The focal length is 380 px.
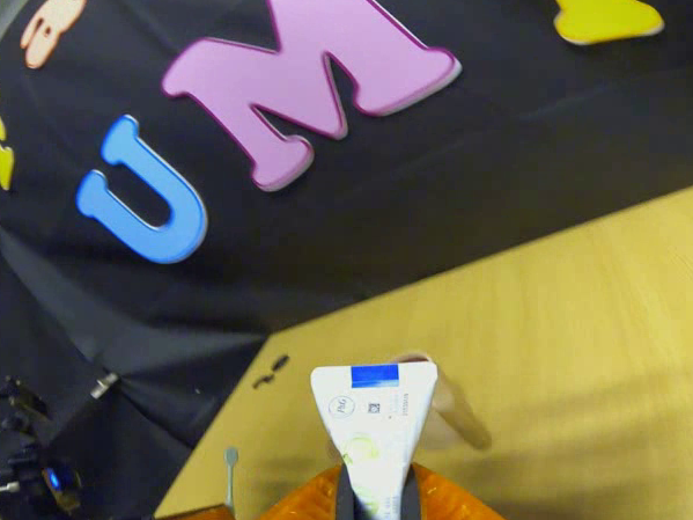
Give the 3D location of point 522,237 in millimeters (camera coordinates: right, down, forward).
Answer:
(279, -46, 548)

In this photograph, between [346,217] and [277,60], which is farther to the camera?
[346,217]

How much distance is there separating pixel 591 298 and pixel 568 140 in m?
0.240

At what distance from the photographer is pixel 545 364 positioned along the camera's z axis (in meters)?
0.344

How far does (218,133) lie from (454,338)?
19.62 inches

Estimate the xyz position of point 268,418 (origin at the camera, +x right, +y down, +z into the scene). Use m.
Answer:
(-0.150, 0.330, 0.625)

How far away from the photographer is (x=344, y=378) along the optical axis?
12.6cm

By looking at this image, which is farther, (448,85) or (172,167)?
(172,167)

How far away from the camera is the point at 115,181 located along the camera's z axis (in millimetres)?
632

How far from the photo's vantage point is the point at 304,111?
486mm

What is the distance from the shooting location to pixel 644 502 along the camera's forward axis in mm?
147

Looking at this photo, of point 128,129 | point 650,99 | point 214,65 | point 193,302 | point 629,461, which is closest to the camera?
point 629,461

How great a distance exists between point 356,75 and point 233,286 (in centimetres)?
54.7

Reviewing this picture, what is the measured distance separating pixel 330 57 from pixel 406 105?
0.126 metres

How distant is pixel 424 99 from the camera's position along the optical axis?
43.8 centimetres

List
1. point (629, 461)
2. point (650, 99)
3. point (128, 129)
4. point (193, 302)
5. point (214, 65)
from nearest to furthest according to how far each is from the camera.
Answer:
point (629, 461)
point (650, 99)
point (214, 65)
point (128, 129)
point (193, 302)

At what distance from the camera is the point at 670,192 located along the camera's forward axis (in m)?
0.400

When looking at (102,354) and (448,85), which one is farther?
(102,354)

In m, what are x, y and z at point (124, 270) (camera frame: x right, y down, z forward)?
(-0.557, 0.013, 0.815)

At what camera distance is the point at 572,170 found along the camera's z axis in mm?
442

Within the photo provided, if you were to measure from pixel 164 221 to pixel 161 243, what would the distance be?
7.0cm

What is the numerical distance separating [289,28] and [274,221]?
0.364 m

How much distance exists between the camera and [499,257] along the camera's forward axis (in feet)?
1.917
